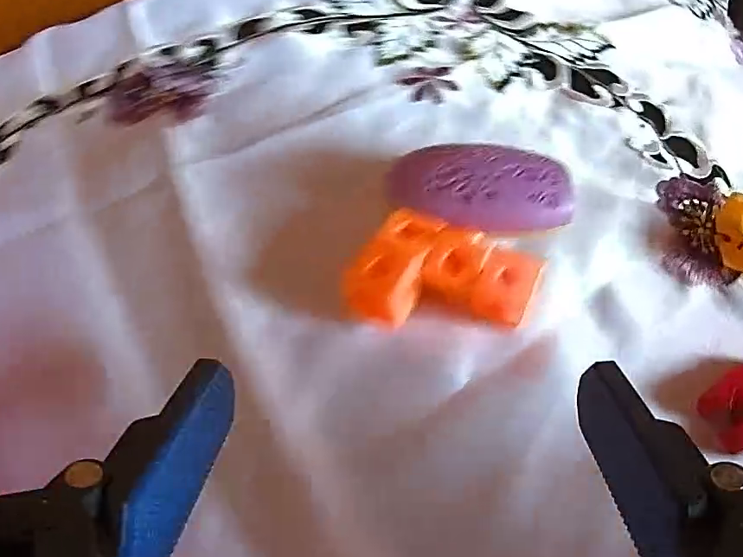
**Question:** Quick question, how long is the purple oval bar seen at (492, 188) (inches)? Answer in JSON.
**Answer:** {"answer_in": 2.9}

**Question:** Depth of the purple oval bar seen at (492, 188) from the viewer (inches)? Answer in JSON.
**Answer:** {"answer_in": 7.8}

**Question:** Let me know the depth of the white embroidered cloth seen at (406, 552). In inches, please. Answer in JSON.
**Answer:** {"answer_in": 5.6}

